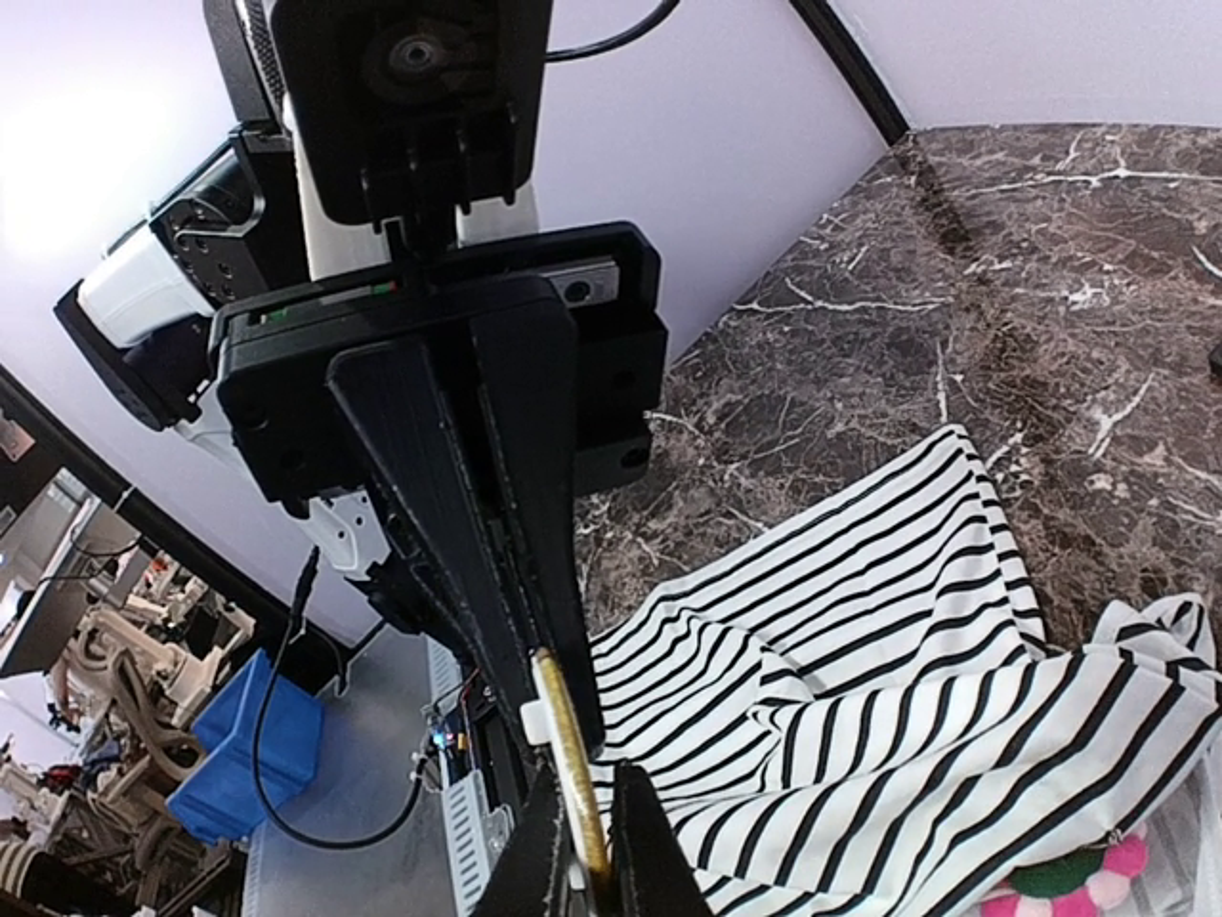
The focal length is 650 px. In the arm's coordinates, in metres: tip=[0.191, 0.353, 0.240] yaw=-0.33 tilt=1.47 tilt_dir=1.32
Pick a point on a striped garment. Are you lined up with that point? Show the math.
Striped garment: at (860, 730)
Going straight down, the gripper lands: below the image
Offset right in the image: about 0.002 m
Offset up in the image: about 0.096 m
Image right, in the arm's axes = (cos(yaw), sin(yaw)) = (cos(-0.33), sin(-0.33)) = (0.946, -0.324)
Image up, in the arm's axes = (-sin(yaw), cos(yaw)) = (0.324, 0.946)
Move = offset right * image right + offset up * image up = 0.002 * (0.946, -0.324) + 0.096 * (0.324, 0.946) = (0.033, 0.090) m
Goal = tip + move = (0.191, 0.353) + (0.033, 0.090) = (0.224, 0.443) m
Distance to move = sqrt(0.033^2 + 0.090^2) = 0.096 m
Lined up (within 0.02 m)? 0.096 >= 0.02, so no
